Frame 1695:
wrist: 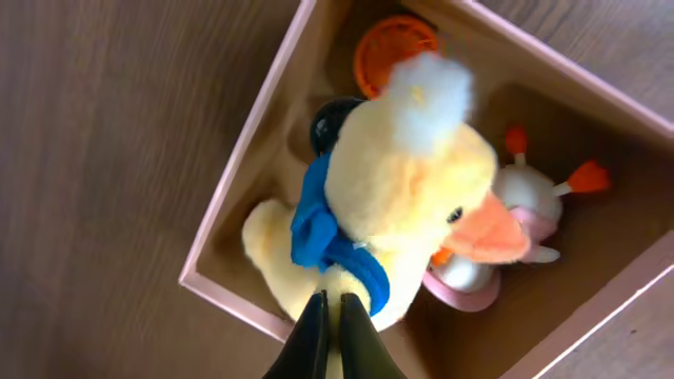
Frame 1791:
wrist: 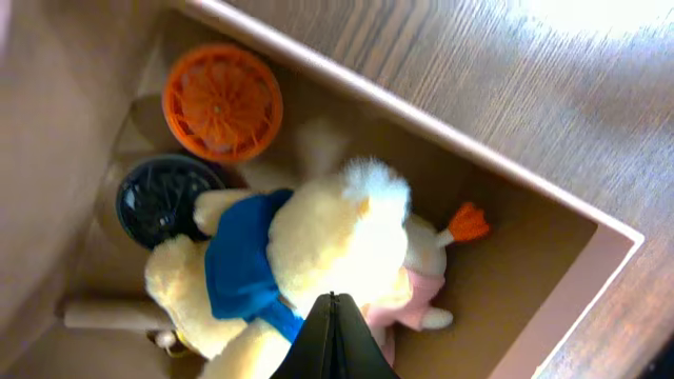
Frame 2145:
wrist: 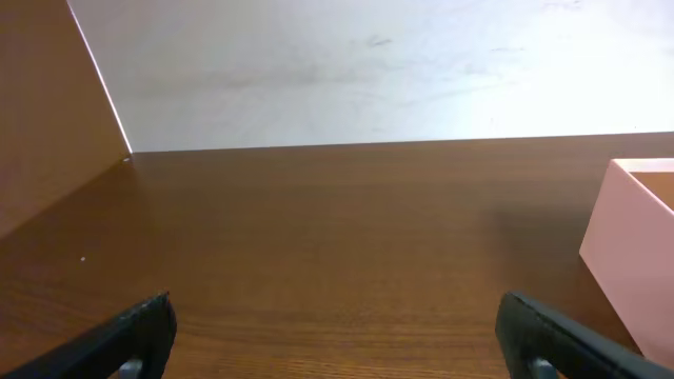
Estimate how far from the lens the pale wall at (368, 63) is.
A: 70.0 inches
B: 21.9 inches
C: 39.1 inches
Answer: B: 21.9 inches
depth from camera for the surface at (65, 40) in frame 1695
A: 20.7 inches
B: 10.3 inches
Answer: B: 10.3 inches
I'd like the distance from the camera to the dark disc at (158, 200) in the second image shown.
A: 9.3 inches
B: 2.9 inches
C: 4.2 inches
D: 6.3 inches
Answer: D: 6.3 inches
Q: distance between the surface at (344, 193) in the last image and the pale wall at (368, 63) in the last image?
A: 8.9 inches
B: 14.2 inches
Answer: A: 8.9 inches
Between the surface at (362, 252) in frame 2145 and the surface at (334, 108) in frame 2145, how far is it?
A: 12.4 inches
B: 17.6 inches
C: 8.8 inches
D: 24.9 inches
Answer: A: 12.4 inches
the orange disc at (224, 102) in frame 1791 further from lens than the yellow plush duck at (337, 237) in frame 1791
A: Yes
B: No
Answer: A: Yes
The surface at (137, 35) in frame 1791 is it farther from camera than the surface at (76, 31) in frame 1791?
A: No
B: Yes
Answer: B: Yes
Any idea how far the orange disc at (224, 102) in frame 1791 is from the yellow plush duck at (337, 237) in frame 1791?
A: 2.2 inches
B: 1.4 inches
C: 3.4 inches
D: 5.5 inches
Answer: C: 3.4 inches
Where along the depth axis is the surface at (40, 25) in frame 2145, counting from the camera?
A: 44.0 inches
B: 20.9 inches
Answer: B: 20.9 inches
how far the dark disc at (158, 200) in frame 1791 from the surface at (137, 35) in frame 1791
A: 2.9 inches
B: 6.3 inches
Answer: A: 2.9 inches
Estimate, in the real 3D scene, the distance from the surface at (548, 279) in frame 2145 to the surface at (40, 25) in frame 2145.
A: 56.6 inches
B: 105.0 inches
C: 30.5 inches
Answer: C: 30.5 inches
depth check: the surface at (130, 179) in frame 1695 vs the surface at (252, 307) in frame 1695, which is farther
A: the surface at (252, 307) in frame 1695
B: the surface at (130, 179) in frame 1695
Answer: B: the surface at (130, 179) in frame 1695
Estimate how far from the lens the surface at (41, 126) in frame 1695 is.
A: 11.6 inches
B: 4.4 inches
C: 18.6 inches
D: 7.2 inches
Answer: A: 11.6 inches
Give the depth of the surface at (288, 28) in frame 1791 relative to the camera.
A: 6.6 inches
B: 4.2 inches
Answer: A: 6.6 inches
